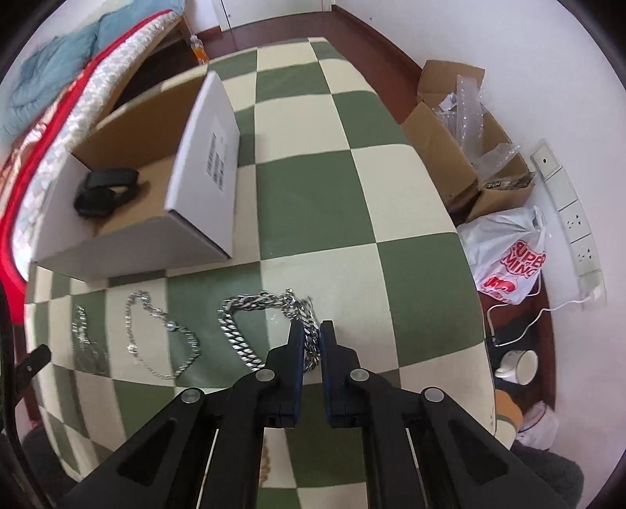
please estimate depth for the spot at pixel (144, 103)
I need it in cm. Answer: 12.6
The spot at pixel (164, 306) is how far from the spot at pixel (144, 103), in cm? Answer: 16.6
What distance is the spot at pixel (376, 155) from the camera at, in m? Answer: 0.173
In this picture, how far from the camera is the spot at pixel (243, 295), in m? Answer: 0.152
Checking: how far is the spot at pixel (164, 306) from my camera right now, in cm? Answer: 15.3
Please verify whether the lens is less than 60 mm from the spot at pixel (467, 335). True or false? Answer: false
